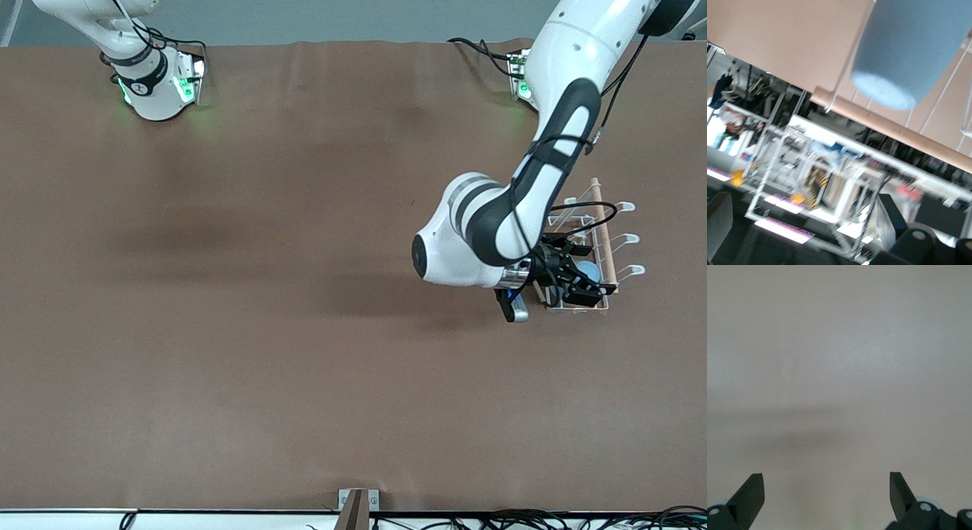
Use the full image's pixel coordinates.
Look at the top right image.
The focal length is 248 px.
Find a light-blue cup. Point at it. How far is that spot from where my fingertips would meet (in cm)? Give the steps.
Where the fingertips would meet: at (804, 208), depth ≈ 16.4 cm
Light-blue cup: at (919, 30), depth ≈ 15.6 cm
Ahead = object depth - fingertip depth = 15.6 - 16.4 = -0.8 cm
Right of the fingertips ≈ 7.4 cm
Down from the fingertips ≈ -11.6 cm
Straight-line distance = sqrt(ahead^2 + right^2 + down^2) = sqrt((-0.8)^2 + 7.4^2 + (-11.6)^2) = 13.8 cm
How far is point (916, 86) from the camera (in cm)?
15.9
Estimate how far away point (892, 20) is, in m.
0.16
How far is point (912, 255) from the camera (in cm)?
8.9
